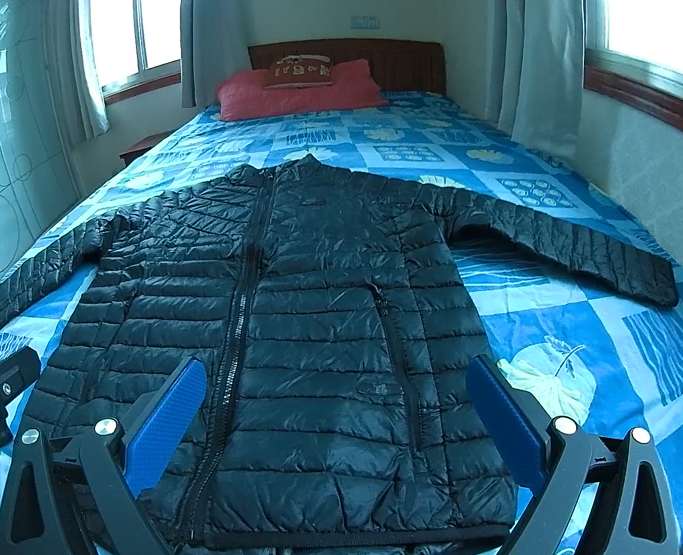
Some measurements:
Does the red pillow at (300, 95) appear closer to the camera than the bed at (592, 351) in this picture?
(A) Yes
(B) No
B
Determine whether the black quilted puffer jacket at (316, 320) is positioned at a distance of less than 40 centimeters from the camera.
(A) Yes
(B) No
A
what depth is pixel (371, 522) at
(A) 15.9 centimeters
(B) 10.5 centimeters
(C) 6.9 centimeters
A
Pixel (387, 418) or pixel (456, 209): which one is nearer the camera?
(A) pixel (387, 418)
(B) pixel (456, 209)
A
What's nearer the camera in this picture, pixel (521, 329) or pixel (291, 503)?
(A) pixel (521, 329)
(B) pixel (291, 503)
B
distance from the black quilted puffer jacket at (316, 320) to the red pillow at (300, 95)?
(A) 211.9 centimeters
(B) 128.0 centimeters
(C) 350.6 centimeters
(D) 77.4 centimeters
B
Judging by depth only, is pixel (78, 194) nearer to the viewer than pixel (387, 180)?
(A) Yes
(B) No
B
